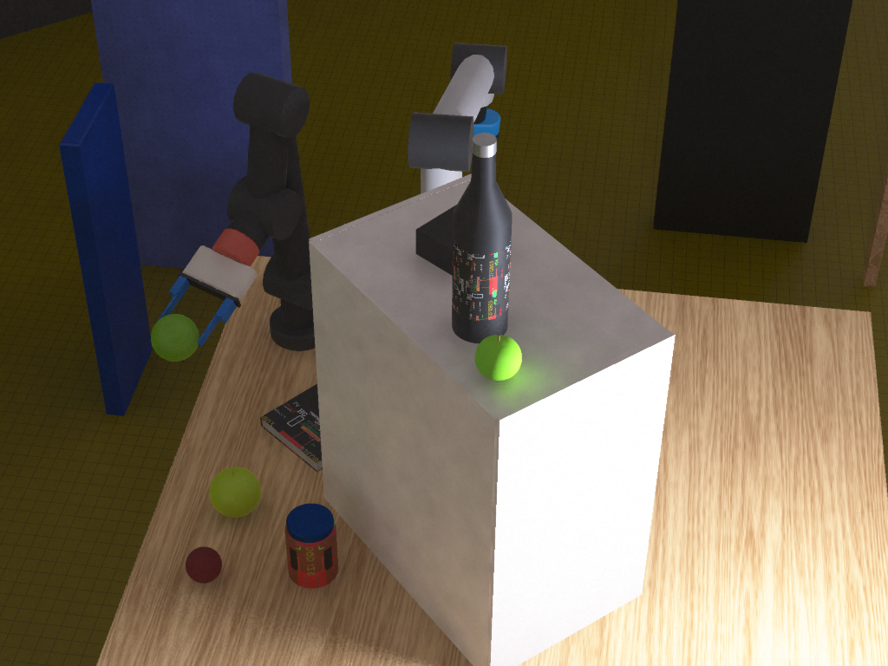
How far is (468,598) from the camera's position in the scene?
2356mm

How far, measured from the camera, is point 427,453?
7.493 feet

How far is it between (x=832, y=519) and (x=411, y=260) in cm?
86.8

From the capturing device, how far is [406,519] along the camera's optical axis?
8.002 feet

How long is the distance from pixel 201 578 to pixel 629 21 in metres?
3.672

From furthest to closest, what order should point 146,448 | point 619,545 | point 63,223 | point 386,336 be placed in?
point 63,223, point 146,448, point 619,545, point 386,336

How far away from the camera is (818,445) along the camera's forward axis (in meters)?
2.800

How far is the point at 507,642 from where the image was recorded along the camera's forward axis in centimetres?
238.3

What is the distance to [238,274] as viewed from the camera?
267.3 centimetres

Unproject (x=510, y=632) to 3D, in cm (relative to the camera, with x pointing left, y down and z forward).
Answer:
(-9.7, 43.6, 237.2)

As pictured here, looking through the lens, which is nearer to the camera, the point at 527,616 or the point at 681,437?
the point at 527,616

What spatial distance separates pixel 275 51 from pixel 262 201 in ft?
4.987

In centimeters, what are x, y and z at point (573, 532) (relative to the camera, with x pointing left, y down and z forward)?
(-18.5, 28.5, 232.4)

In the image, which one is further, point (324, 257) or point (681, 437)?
point (681, 437)

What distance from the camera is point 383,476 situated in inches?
96.47

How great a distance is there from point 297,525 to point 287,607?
136 mm

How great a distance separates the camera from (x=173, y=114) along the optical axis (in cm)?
429.6
